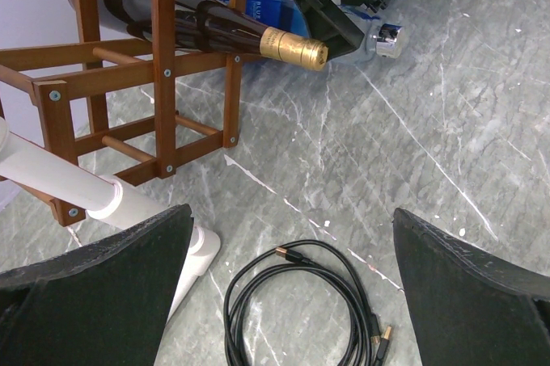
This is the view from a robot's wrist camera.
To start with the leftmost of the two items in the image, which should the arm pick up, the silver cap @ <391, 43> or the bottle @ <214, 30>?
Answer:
The bottle
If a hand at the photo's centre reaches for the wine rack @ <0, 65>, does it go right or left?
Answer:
Left
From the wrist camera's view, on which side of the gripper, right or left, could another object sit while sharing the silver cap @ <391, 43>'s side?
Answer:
Right
